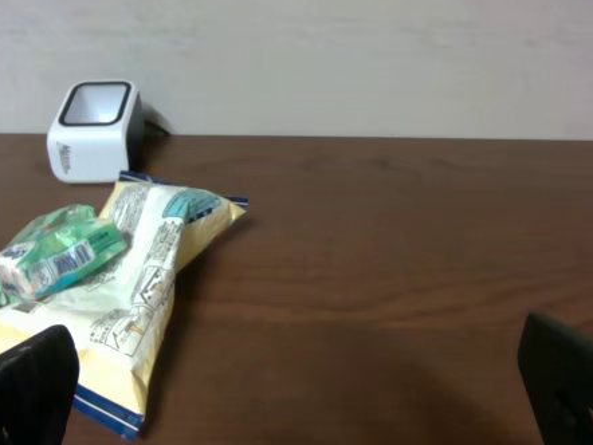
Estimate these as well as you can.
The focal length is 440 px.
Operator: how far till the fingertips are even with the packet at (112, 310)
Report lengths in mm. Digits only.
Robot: 145
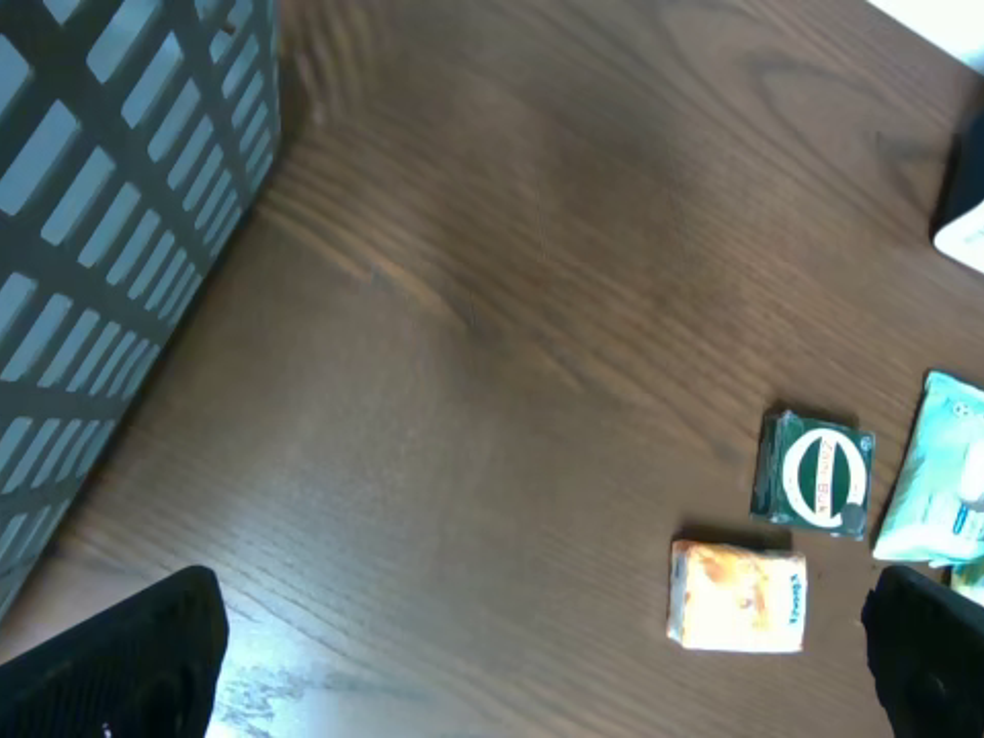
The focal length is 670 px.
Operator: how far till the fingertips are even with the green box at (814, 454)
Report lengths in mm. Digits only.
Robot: 253
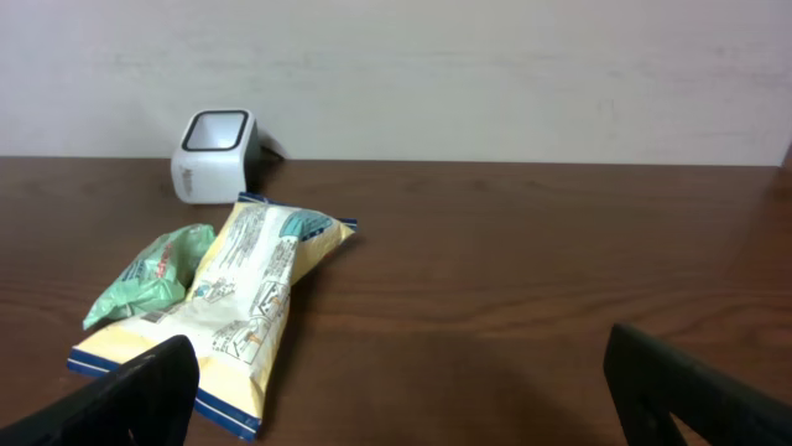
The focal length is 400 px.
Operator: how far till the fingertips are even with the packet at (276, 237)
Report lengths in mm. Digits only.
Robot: 222
